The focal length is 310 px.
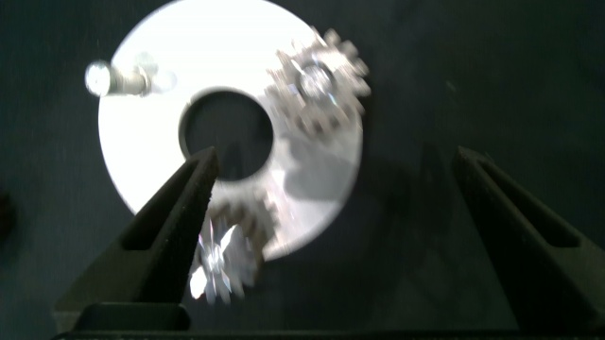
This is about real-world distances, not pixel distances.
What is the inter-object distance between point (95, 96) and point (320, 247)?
149 millimetres

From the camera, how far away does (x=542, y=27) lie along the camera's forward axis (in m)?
0.143

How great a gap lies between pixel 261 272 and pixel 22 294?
0.156 m

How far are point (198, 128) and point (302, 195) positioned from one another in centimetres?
6.5

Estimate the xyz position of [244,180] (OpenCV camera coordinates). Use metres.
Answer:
(-0.034, 0.006, 0.167)

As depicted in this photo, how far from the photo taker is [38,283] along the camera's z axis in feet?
0.631

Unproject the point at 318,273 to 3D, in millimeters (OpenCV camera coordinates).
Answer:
(7, 60, 178)

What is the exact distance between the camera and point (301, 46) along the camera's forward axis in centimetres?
14.2

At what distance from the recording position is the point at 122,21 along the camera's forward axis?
155mm

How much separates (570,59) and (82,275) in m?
0.207

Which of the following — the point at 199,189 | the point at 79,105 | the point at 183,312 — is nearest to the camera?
the point at 183,312

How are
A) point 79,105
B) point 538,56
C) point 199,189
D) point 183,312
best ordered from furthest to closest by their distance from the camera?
1. point 79,105
2. point 538,56
3. point 199,189
4. point 183,312

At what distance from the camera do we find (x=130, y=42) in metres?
0.150

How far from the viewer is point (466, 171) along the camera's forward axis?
0.113 meters

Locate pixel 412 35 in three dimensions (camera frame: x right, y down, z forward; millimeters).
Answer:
(51, -65, 147)

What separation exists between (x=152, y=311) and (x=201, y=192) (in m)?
0.049

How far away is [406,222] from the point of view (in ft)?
0.553

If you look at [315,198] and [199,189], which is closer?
[199,189]

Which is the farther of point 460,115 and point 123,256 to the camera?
point 460,115

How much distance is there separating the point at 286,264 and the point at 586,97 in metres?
0.176

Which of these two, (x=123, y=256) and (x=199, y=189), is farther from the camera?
(x=199, y=189)

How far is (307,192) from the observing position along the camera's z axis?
161mm

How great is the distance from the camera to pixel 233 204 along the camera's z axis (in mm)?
159
